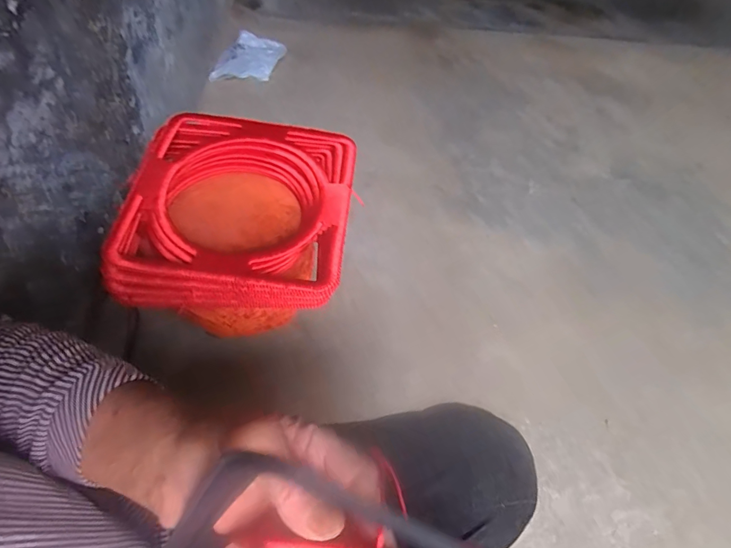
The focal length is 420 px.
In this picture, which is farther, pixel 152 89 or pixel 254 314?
pixel 152 89

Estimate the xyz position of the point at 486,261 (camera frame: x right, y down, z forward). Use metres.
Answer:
(0.305, -0.032, 1.063)

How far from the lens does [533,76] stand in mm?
1458

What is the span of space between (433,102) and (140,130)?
2.714 feet

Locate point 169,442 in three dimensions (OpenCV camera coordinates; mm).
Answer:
(-108, 93, 232)

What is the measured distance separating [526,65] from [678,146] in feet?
1.81

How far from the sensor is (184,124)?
0.73 meters

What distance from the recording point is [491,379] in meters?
0.88

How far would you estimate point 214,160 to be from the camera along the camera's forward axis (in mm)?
735

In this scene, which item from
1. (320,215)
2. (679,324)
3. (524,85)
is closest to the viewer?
(320,215)

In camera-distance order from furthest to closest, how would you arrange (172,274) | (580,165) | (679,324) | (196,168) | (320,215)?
(580,165), (679,324), (196,168), (320,215), (172,274)

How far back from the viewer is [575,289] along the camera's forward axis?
3.404 ft

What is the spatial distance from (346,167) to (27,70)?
476 mm

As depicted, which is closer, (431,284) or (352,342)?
(352,342)

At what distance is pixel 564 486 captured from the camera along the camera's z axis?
0.79 meters

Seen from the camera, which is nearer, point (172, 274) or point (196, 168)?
point (172, 274)

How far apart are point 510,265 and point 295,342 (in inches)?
22.40

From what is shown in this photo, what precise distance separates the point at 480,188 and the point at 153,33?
2.996 feet

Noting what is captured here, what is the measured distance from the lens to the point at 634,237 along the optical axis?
3.547ft

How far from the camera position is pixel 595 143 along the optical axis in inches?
54.35

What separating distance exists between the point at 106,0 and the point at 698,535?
4.785 feet

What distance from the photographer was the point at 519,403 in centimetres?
85.4

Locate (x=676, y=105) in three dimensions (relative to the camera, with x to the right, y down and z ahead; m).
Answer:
(1.028, -0.560, 1.393)
